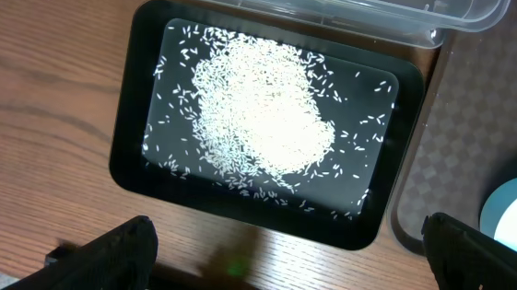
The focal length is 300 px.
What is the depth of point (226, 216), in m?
0.307
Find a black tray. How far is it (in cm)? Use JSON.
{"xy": [346, 233], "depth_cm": 31.7}
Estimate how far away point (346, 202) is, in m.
0.320
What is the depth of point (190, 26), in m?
0.306
